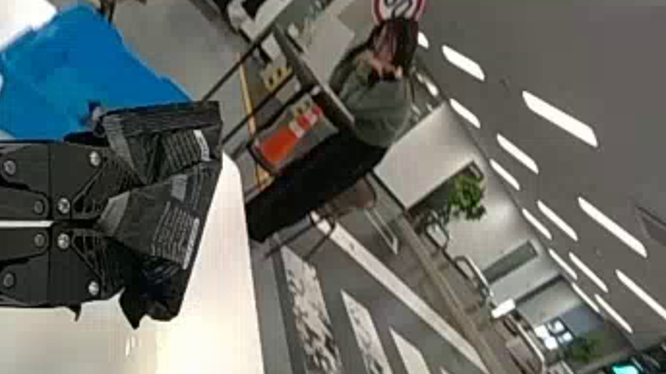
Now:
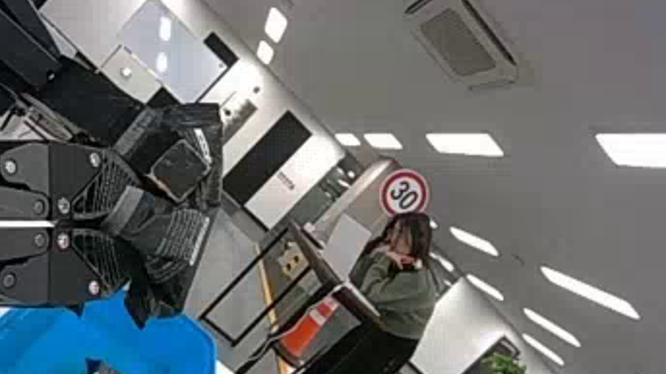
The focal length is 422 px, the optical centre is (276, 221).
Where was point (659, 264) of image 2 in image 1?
[633, 92]
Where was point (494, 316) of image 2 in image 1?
[467, 142]
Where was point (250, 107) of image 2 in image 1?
out of view
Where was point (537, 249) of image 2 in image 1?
[524, 73]
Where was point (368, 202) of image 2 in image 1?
[360, 9]
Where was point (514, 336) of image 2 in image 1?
[481, 162]
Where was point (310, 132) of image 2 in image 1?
out of view
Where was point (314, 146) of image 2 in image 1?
out of view
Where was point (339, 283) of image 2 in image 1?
[317, 85]
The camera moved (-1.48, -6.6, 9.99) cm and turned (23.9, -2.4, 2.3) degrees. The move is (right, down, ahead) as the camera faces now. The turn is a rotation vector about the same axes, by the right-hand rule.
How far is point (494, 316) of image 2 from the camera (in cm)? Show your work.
Match in image 1: (467, 142)
Lens distortion: small
Corrected for the turn = (467, 142) rotated by (-23.9, 2.4, -2.3) degrees = (490, 313)
Shift in x = 490 − 494 = -4 px, too small to triangulate
Depth by eye ≈ 667.8 cm
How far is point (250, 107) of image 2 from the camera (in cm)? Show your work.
Match in image 1: out of view, so can't triangulate
Depth by eye ≈ 711.6 cm
